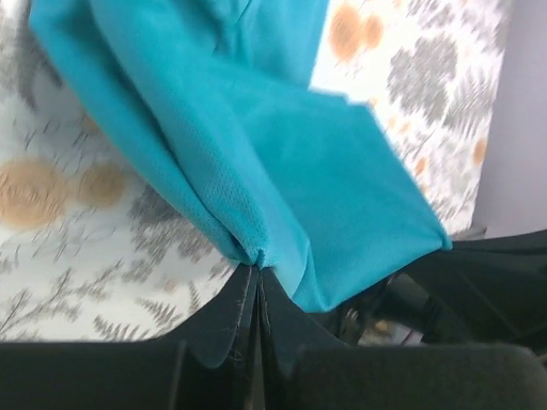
Subtracting the depth of the surface at (353, 33) from that of the surface at (494, 176) gives 11.6 in.
The estimated depth of the surface at (359, 150) from the camera is 11.5 in.
Relative to the camera, the surface at (246, 158) sits at a depth of 7.2 in.
The distance between the lens and the surface at (119, 311) is 10.9 in.
